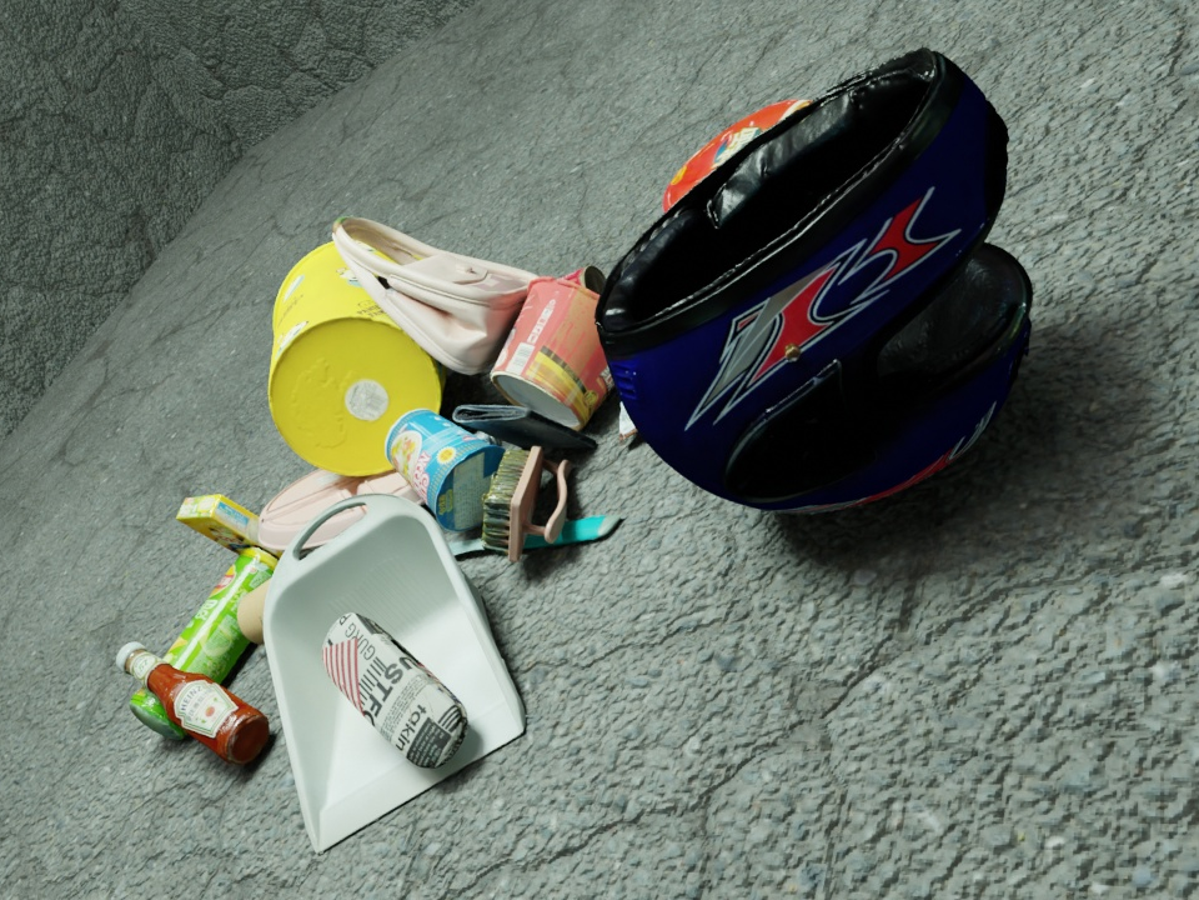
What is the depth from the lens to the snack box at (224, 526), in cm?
133.3
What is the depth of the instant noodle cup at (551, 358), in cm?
115.8
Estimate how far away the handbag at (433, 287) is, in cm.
123.9
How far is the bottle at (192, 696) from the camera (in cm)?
115.8
